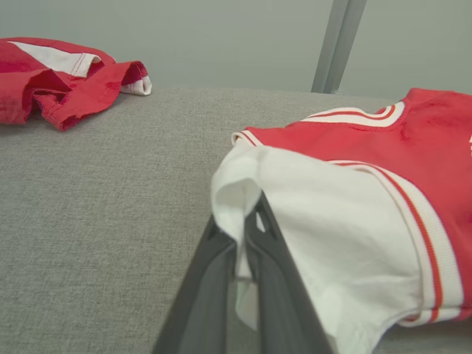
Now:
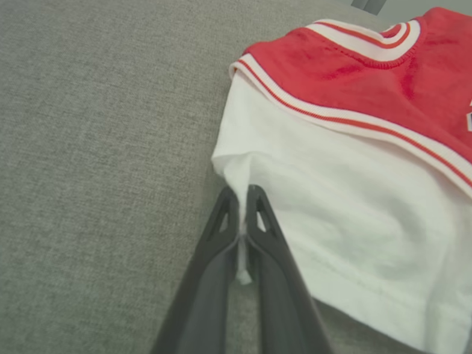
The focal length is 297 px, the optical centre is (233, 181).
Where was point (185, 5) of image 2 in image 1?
[153, 158]
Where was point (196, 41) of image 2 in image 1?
[166, 199]
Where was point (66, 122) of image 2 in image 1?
[46, 346]
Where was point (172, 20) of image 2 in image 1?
[142, 181]
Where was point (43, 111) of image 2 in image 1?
[23, 338]
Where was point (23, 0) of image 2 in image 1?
[0, 203]
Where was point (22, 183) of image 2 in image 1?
out of view
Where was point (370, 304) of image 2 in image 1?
out of view
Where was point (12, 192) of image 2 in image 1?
out of view
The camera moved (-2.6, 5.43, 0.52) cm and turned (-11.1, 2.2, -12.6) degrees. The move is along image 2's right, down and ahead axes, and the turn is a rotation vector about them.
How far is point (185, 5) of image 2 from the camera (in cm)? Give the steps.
Match in image 1: (153, 158)
Lens distortion: small
Corrected for the turn = (153, 158) rotated by (11.1, -2.2, 12.6) degrees = (151, 79)
Disparity in y = 79 - 5 = 74 px
Pixels from centre = 79 - 181 = -102 px
Depth = (focal length * move down - pixels from centre * move ahead) / disparity = (297 * 5.43 - (-102) * 0.52) / 74 = (1612.71 - (-53.04)) / 74 = 1665.75 / 74 = 22.5 cm
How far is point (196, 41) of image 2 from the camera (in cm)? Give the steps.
Match in image 1: (166, 199)
Lens distortion: small
Corrected for the turn = (166, 199) rotated by (11.1, -2.2, 12.6) degrees = (157, 125)
Disparity in y = 125 - 41 = 84 px
Pixels from centre = 125 - 181 = -56 px
Depth = (focal length * move down - pixels from centre * move ahead) / disparity = (297 * 5.43 - (-56) * 0.52) / 84 = (1612.71 - (-29.12)) / 84 = 1641.83 / 84 = 19.5 cm
